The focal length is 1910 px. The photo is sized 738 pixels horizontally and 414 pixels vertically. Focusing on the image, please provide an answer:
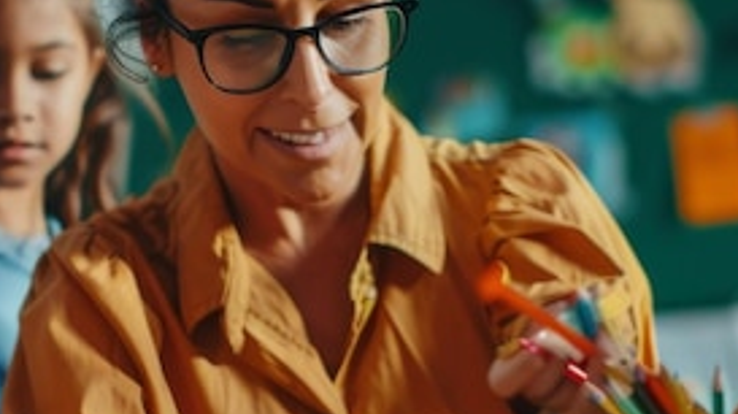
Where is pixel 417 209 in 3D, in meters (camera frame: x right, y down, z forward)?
(0.03, 0.00, 1.34)

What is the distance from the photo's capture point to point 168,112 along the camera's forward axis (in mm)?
4319

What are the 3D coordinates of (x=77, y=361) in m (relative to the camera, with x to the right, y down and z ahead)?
(-0.19, 0.10, 1.22)

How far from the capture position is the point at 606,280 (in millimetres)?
1290

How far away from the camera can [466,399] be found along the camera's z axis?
1.31 m

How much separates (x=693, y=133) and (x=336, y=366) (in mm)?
2855

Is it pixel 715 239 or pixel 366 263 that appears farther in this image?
pixel 715 239

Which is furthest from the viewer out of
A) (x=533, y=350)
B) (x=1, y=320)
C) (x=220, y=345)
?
(x=1, y=320)

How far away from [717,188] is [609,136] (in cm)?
26

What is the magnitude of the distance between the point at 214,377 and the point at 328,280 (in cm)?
12

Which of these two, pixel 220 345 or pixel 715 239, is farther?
pixel 715 239

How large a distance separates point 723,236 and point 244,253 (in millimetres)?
2852

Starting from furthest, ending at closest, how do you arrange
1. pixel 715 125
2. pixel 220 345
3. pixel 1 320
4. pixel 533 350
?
pixel 715 125, pixel 1 320, pixel 220 345, pixel 533 350

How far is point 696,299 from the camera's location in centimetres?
406

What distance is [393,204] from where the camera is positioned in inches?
52.5

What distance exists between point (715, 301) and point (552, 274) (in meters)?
2.83

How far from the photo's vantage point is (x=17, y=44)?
1.80 metres

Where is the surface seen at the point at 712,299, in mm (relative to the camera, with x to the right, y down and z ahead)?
(730, 195, 4042)

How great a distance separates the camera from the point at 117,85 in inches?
80.0

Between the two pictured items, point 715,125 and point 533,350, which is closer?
point 533,350

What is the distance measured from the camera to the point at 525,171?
4.45 feet

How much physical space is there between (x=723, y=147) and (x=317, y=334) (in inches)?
111

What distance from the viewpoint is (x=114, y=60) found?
150 cm
